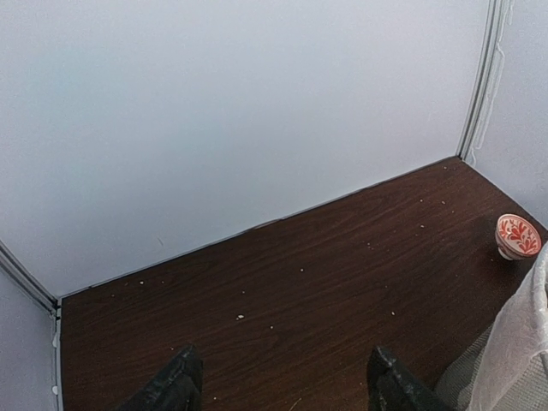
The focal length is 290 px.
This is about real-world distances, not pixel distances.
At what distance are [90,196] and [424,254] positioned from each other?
0.620 metres

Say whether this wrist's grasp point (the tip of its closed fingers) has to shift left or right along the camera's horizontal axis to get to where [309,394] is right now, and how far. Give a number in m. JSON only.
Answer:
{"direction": "right", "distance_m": 0.039}

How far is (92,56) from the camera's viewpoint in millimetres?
292

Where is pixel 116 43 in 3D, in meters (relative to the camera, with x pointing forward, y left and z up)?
(0.297, 0.223, 0.231)

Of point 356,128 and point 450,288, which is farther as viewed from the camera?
point 356,128

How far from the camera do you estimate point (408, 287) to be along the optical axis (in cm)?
46.7

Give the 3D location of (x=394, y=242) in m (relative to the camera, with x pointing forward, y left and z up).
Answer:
(0.542, -0.226, -0.056)

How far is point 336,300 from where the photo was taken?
0.462 metres

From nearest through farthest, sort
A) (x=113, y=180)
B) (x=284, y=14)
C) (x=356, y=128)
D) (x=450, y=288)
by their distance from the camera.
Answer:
(x=284, y=14) < (x=113, y=180) < (x=450, y=288) < (x=356, y=128)

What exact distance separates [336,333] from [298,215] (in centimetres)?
27.4

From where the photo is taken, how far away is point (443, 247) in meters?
0.523

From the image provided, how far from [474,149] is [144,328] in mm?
989

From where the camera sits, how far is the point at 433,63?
534 millimetres

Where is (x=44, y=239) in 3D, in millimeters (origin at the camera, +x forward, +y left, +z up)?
(407, 436, -45)

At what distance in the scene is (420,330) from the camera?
0.405m

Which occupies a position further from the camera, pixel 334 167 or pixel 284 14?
pixel 334 167

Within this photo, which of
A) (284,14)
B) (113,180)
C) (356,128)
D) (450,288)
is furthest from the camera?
(356,128)

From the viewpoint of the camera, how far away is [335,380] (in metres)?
0.364

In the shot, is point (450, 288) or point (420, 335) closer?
point (420, 335)

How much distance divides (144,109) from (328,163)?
0.373m

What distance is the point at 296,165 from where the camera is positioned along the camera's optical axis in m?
0.557

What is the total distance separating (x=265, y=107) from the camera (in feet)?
1.499

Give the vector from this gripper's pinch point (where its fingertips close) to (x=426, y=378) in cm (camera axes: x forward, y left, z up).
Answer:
(25.3, -21.7, -19.2)

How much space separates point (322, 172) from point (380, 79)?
231 millimetres

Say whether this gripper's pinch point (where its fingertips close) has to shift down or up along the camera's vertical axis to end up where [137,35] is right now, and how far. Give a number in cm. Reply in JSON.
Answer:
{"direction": "up", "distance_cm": 29.5}

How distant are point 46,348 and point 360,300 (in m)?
0.622

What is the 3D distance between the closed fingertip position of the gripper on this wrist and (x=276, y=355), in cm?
34.5
